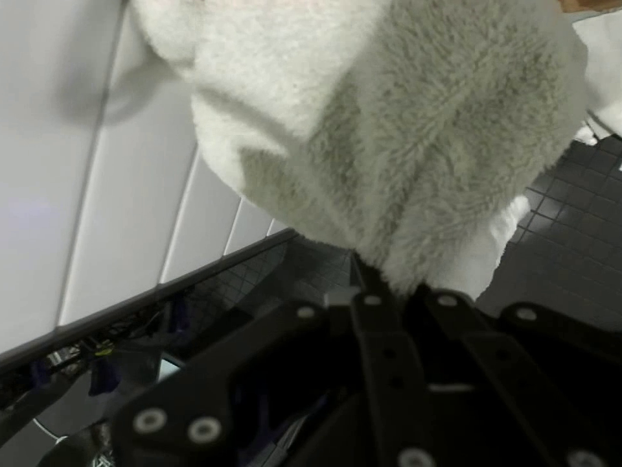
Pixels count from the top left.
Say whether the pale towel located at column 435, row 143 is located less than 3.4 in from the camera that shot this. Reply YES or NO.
NO

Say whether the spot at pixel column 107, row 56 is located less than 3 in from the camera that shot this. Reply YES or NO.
NO

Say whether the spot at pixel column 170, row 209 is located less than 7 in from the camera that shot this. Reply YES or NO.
NO

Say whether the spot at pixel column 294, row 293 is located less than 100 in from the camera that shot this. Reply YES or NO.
YES

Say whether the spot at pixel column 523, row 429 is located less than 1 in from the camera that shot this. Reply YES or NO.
NO

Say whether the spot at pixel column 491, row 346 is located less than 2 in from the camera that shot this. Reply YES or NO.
NO

